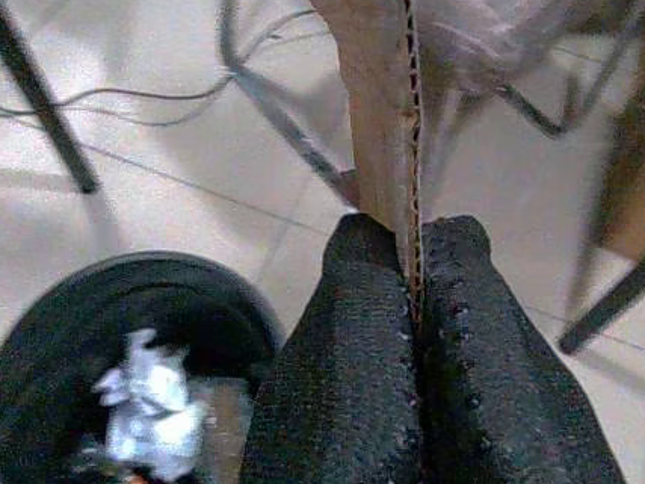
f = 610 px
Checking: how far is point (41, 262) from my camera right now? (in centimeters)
82.8 centimeters
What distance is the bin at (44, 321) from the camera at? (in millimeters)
550 millimeters
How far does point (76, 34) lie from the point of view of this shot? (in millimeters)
1007 millimeters
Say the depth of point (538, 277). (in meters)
0.840 meters
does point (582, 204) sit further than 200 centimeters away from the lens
No
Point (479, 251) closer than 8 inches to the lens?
Yes
